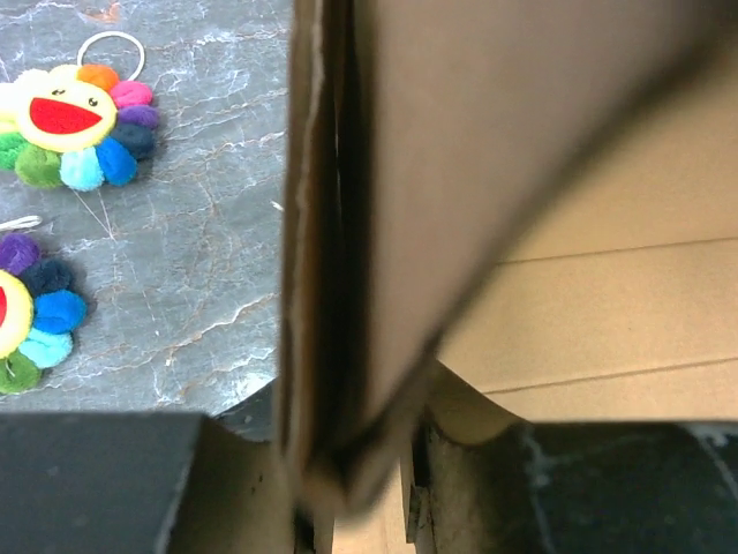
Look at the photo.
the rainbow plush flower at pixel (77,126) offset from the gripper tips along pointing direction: 97 millimeters
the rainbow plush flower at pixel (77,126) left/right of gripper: left
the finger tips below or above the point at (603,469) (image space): above
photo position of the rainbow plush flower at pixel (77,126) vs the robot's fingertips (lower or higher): higher
